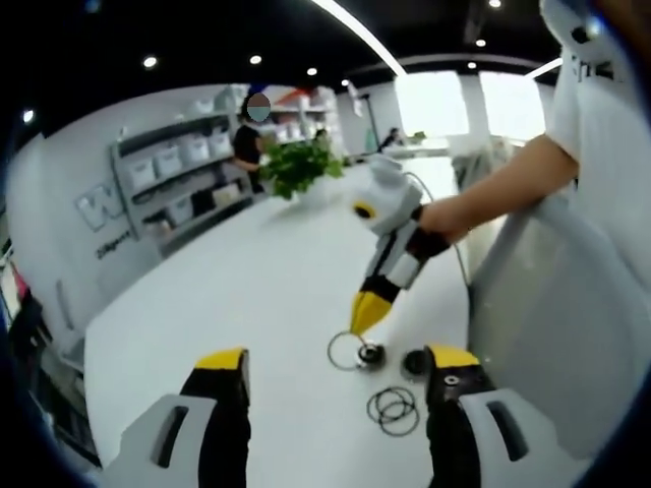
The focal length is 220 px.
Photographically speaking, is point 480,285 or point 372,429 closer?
point 372,429

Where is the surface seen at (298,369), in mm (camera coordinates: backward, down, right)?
(-264, 166, -46)

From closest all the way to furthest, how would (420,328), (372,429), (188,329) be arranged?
(372,429)
(420,328)
(188,329)

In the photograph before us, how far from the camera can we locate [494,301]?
24.1cm

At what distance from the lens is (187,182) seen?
2.085 meters

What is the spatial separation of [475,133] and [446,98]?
1.000 meters

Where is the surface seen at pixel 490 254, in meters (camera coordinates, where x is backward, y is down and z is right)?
(-0.295, 0.008, 0.270)

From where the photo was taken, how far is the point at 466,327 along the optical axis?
0.827ft

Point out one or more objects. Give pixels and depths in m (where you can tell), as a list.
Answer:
- leafy green plant (296,168): 0.804 m
- held ring (333,351)

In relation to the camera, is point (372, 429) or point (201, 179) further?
point (201, 179)

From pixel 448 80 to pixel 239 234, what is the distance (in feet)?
16.811

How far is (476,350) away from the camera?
0.217 meters

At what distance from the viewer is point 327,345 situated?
29.4 centimetres

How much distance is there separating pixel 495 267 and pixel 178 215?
249.5 centimetres

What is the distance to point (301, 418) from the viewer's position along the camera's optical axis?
196 mm

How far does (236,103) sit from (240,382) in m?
2.913

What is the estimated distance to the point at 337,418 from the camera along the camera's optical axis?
191mm

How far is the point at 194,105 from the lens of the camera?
157.8cm
